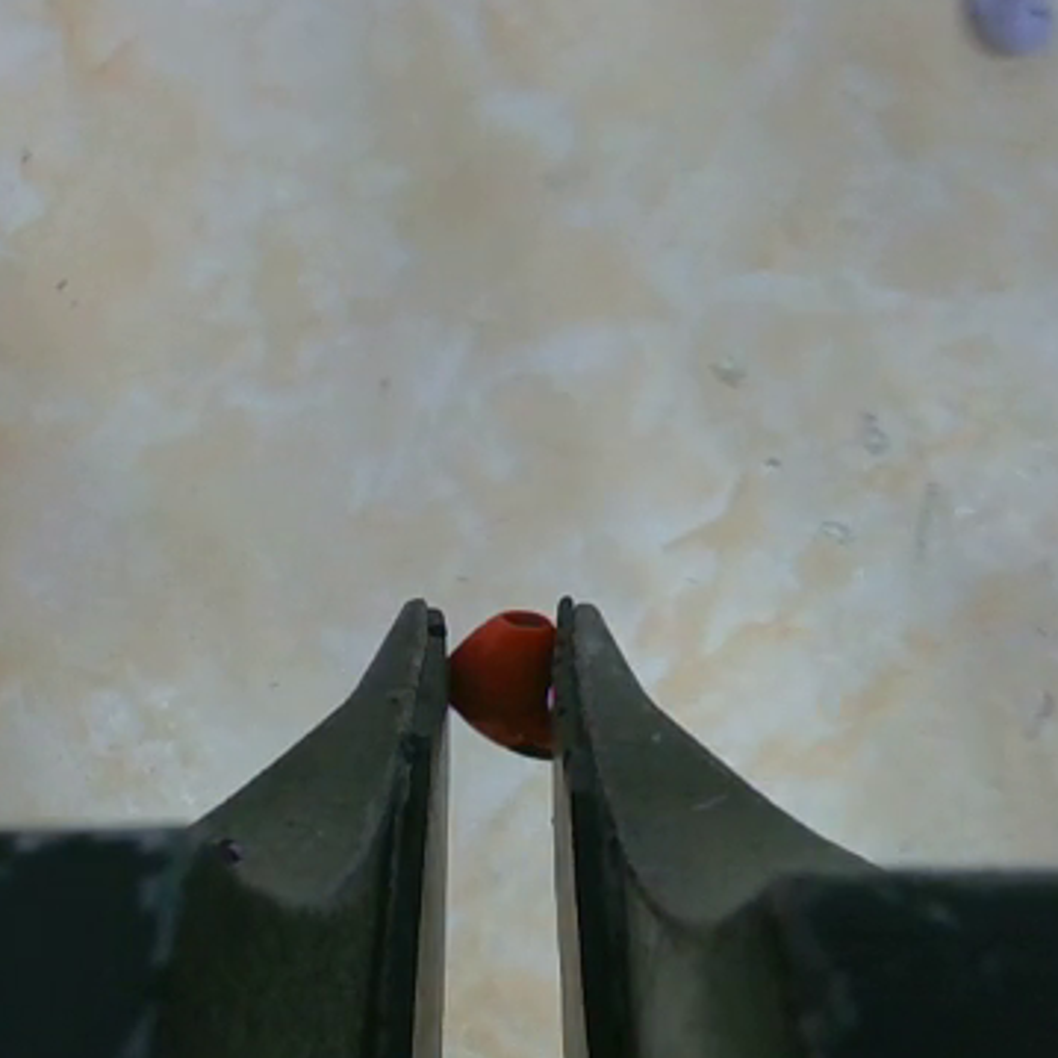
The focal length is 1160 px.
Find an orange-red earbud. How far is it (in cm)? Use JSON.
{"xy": [502, 679], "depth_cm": 14.0}
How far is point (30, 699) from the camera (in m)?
0.287
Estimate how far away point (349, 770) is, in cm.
9.3
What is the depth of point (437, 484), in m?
0.282
